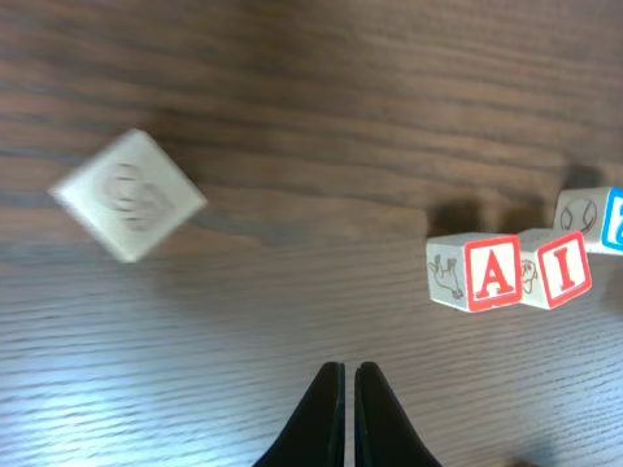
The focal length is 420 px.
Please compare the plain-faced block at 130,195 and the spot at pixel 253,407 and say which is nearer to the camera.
The plain-faced block at 130,195 is the nearer one.
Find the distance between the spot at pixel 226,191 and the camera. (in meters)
I'd say 0.171 meters.
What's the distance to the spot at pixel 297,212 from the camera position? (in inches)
Estimated at 7.1 inches.
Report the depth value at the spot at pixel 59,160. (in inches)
I'd say 6.1 inches.
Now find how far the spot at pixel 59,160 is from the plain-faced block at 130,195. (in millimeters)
I get 42 millimeters.
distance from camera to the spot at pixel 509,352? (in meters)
That's 0.215 meters.
